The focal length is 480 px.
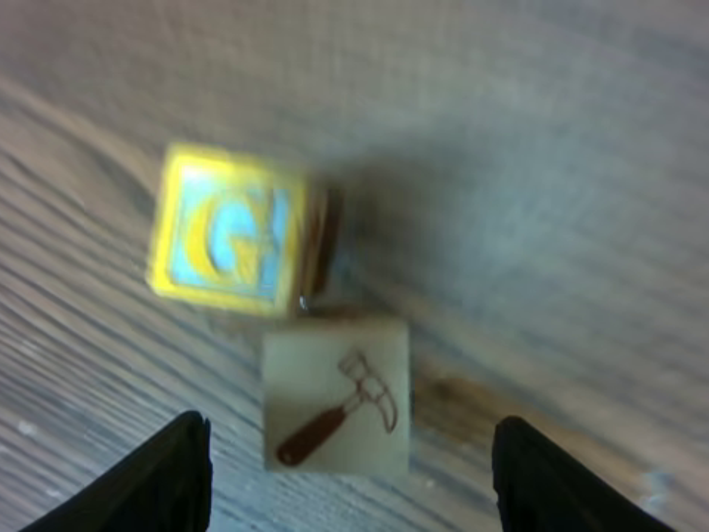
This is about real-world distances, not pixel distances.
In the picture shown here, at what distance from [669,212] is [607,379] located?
0.05m

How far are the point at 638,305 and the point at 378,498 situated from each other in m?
0.09

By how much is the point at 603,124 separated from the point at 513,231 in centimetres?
3.6

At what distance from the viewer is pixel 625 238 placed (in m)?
0.12

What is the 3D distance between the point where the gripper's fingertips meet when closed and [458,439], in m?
0.04

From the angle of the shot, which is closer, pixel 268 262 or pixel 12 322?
pixel 268 262

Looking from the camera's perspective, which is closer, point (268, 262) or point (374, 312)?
point (268, 262)

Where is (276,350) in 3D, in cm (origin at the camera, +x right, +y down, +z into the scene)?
(-1.6, 1.7, 9.9)

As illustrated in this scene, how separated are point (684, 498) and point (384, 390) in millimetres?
92

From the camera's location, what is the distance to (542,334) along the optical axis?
12.4cm

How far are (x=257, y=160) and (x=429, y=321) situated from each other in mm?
62

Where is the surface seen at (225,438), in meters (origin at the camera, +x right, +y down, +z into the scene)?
(-0.035, 0.047, 0.131)

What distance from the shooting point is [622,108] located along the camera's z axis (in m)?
0.12

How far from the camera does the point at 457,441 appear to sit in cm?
12.7

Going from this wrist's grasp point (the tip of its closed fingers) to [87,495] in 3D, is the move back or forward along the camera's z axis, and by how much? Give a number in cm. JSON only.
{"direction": "back", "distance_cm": 3.4}

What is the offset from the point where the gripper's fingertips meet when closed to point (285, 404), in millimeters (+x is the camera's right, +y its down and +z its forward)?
(-16, -6, 4)

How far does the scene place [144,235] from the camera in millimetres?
131

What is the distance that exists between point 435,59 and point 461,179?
32 mm

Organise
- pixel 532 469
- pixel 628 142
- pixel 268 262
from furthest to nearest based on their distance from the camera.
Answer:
1. pixel 628 142
2. pixel 268 262
3. pixel 532 469

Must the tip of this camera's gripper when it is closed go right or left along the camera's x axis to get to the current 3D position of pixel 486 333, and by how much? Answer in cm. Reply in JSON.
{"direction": "right", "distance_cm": 3.3}

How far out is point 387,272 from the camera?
0.415 feet

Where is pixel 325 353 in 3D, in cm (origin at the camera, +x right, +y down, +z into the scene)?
(-0.6, 1.8, 9.8)

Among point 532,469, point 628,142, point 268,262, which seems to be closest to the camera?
point 532,469

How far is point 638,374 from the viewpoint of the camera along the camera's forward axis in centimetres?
12.3

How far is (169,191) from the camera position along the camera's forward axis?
98mm

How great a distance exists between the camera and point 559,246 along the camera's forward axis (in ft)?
0.41

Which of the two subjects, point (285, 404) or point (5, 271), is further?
point (5, 271)
